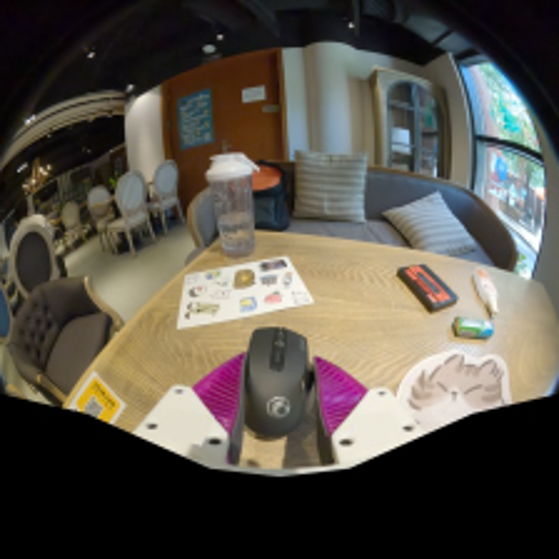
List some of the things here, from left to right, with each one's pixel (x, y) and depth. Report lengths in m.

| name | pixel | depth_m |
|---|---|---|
| clear plastic water bottle | [228, 175] | 0.369 |
| white sticker sheet | [243, 290] | 0.380 |
| black backpack | [270, 208] | 1.127 |
| striped pillow | [328, 185] | 1.173 |
| black and red box | [425, 285] | 0.334 |
| striped pillow | [427, 225] | 0.939 |

